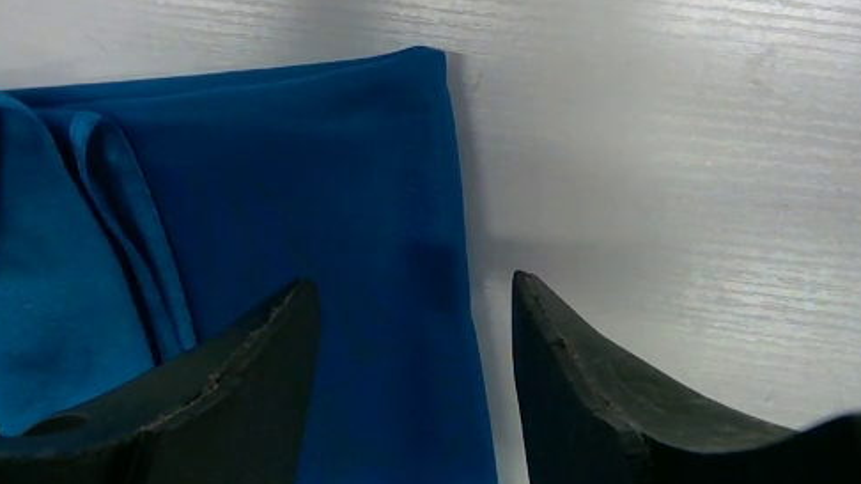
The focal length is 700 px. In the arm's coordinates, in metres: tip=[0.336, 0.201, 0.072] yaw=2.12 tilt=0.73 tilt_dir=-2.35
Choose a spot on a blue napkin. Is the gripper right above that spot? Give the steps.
Blue napkin: pixel (156, 204)
Spot straight below the gripper: (451, 247)
Offset right in the image ≈ -0.088 m
Offset up in the image ≈ 0.010 m
Image right, in the arm's axes = (cos(yaw), sin(yaw)) = (cos(2.12), sin(2.12)) = (-0.522, 0.853)
Image up, in the arm's axes = (-sin(yaw), cos(yaw)) = (-0.853, -0.522)
Move = offset right · image right + offset up · image up = -0.088 · (-0.522, 0.853) + 0.010 · (-0.853, -0.522) = (0.037, -0.080) m
Target = tip + move = (0.336, 0.201) + (0.037, -0.080) = (0.373, 0.121) m
Length of the move = √(0.037² + (-0.080)²) = 0.088 m
Lined up (within 0.02 m)? 0.088 ≥ 0.02, so no
